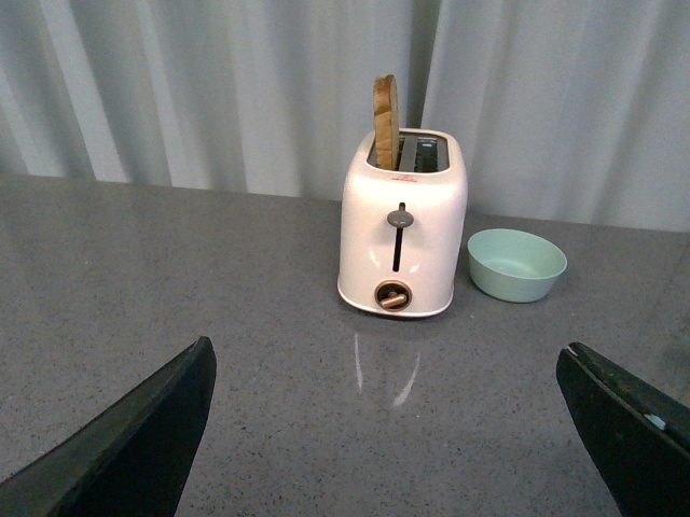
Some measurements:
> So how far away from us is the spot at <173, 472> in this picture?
Roughly 8.2 cm
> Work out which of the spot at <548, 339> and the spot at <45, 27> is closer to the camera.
The spot at <548, 339>
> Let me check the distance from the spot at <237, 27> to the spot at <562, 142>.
Roughly 51.9 cm
